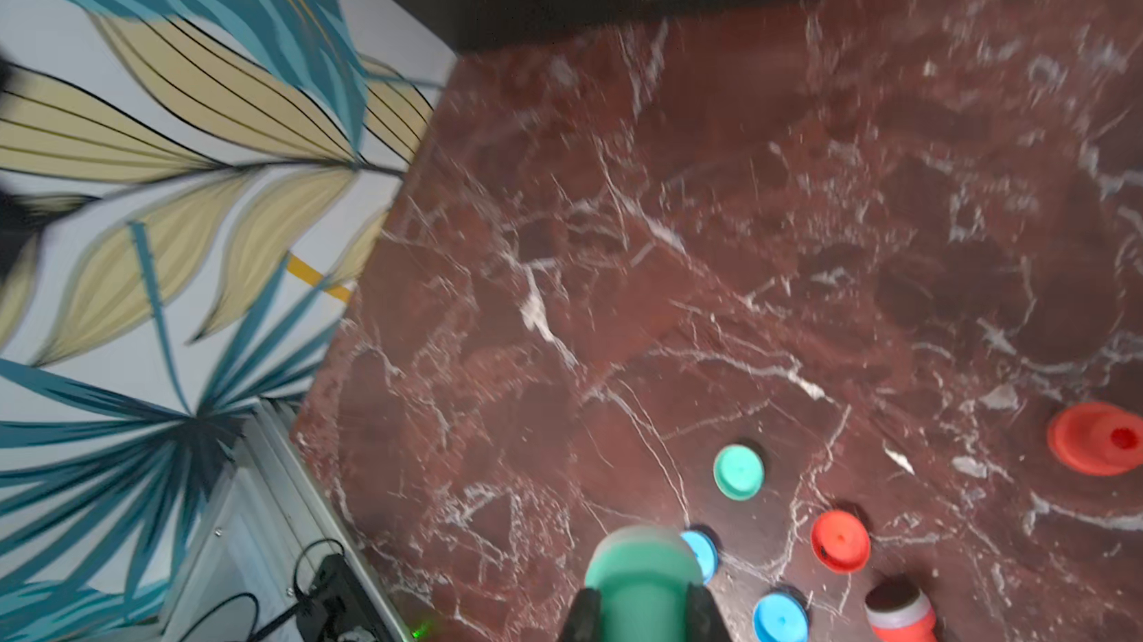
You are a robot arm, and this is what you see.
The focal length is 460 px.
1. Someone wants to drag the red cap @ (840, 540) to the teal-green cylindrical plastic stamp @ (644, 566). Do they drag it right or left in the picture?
left
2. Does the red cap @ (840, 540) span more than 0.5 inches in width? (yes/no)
yes
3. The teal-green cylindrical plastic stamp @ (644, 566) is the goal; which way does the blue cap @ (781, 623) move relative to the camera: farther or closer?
closer
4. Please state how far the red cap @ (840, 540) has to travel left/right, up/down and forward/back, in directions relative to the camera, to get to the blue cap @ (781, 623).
left 1.1 inches, down 1.6 inches and forward 0.2 inches
